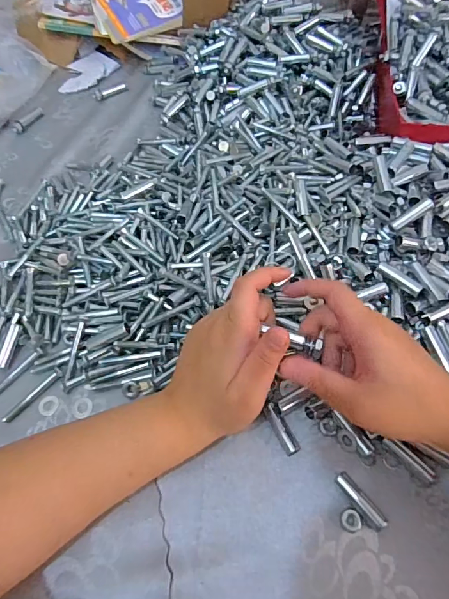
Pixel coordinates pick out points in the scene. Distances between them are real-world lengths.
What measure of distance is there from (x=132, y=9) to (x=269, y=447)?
63.0 centimetres

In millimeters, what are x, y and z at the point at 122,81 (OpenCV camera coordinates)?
(-160, -342, 607)

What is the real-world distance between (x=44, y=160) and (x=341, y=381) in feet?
1.52

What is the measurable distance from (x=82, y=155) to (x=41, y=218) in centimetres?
12.4

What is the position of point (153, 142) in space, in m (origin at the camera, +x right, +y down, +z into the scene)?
(-0.093, -0.206, 0.513)

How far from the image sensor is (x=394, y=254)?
0.37 m

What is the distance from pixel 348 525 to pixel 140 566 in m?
0.14

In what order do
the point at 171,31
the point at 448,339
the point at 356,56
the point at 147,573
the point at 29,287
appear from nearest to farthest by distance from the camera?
the point at 147,573 → the point at 448,339 → the point at 29,287 → the point at 356,56 → the point at 171,31

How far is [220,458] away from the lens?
0.33 meters

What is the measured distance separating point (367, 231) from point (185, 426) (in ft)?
0.77

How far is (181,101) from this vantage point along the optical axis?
534 millimetres

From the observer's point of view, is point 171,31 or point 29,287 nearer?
point 29,287

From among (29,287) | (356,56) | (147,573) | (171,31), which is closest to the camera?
(147,573)

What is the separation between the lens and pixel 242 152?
439 mm

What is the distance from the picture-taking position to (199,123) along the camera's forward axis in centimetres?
51.4

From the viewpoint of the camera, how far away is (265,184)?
1.355 feet

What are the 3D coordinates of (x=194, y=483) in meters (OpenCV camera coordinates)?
(-0.022, 0.132, 0.317)

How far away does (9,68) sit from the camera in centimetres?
59.8

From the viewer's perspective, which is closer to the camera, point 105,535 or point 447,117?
point 105,535

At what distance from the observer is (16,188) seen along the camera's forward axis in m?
0.49

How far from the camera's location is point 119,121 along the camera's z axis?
55.5 cm

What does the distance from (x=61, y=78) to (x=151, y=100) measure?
0.17 m
